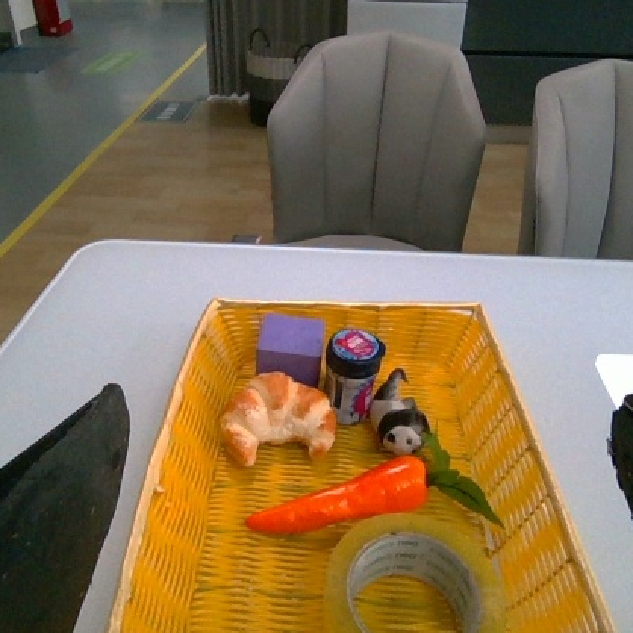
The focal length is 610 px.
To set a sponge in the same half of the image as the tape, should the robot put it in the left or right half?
right
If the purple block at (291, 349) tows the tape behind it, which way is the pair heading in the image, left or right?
left
